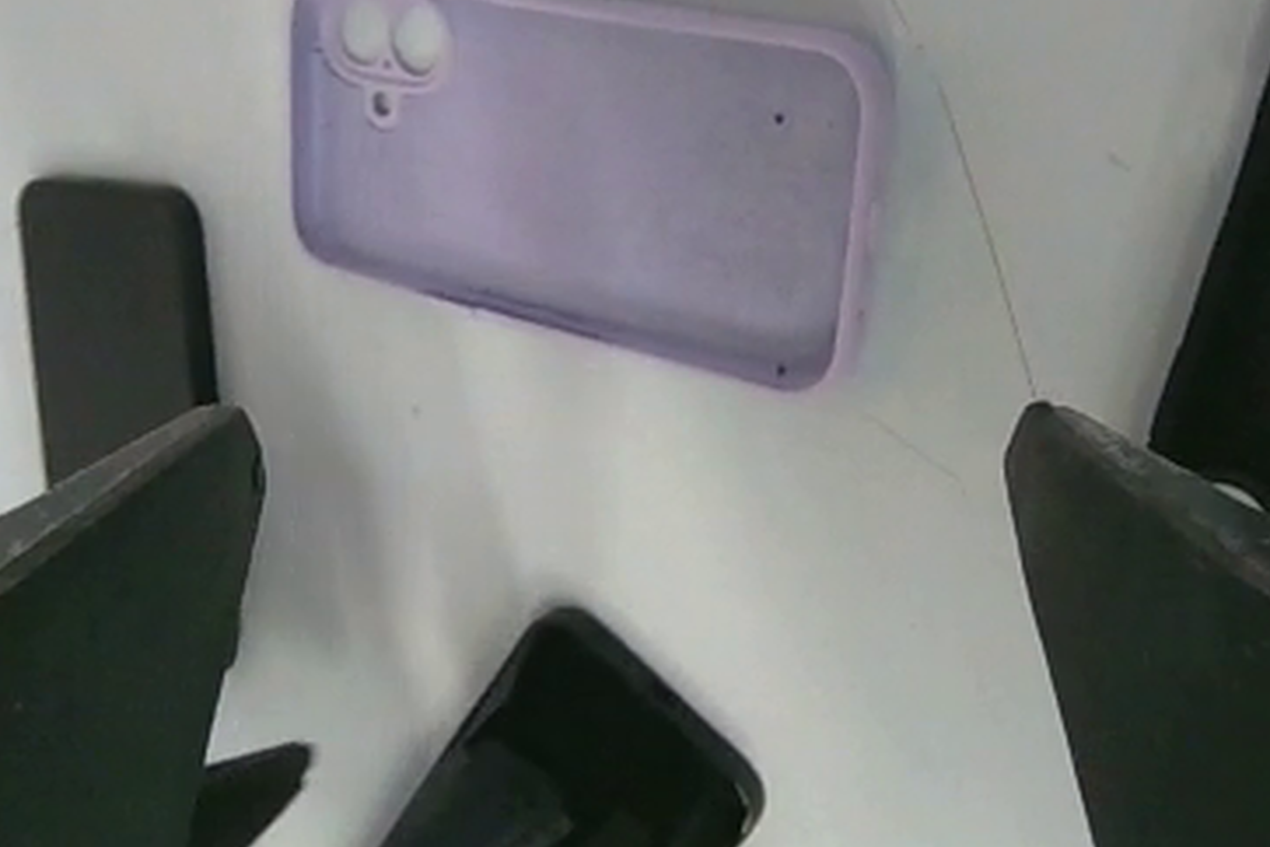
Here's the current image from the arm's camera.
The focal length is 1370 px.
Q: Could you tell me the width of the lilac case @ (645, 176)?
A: approximately 3.0 inches
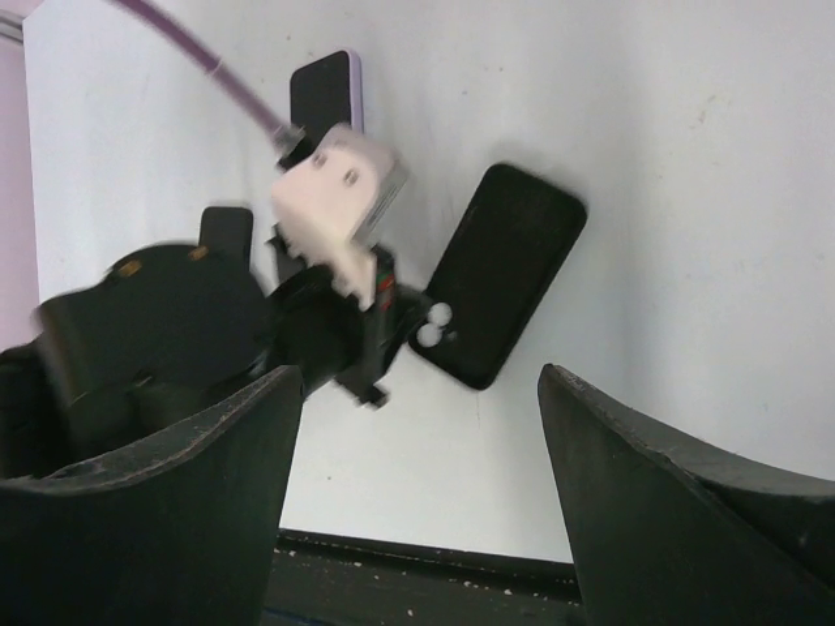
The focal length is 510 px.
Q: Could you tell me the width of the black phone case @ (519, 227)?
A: approximately 3.1 inches
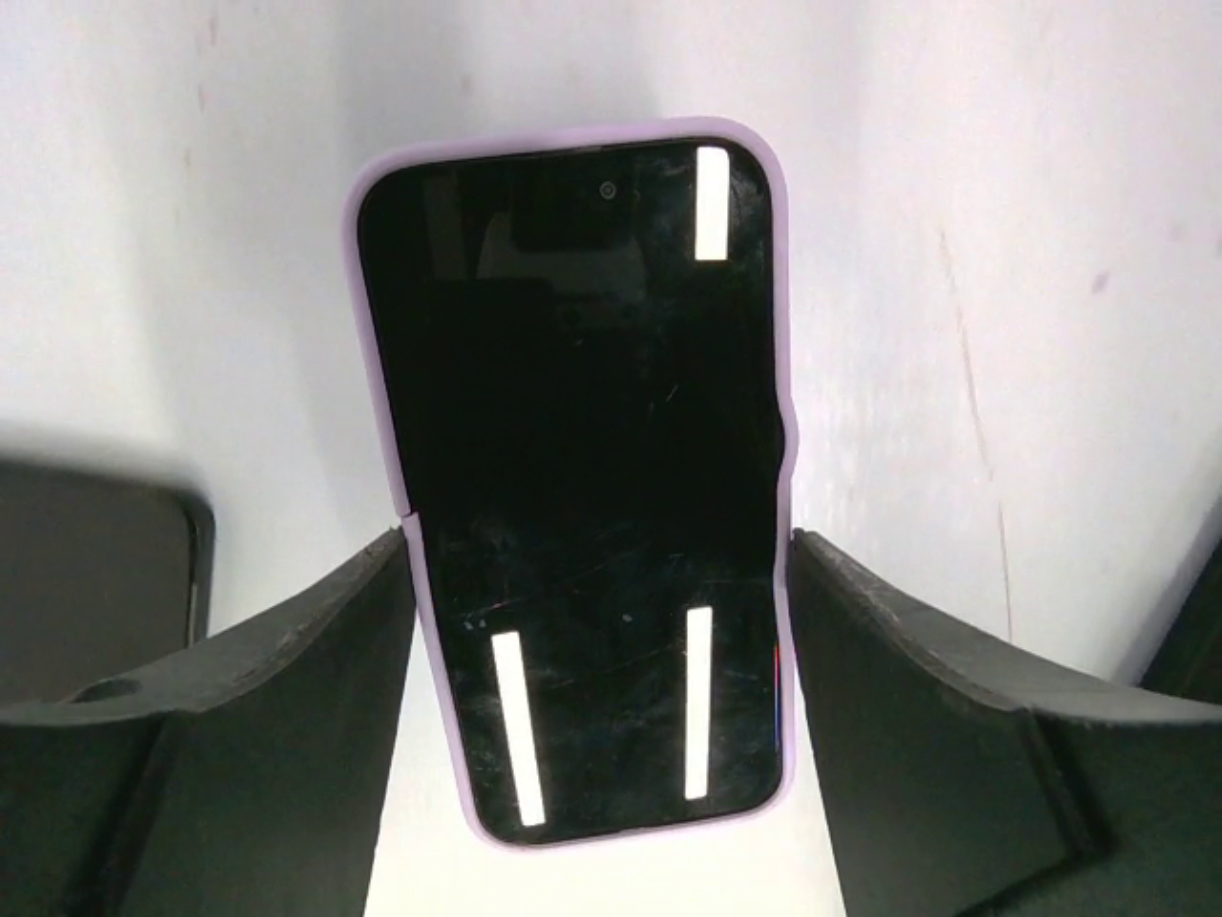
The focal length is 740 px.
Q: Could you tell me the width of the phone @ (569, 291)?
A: approximately 2.9 inches
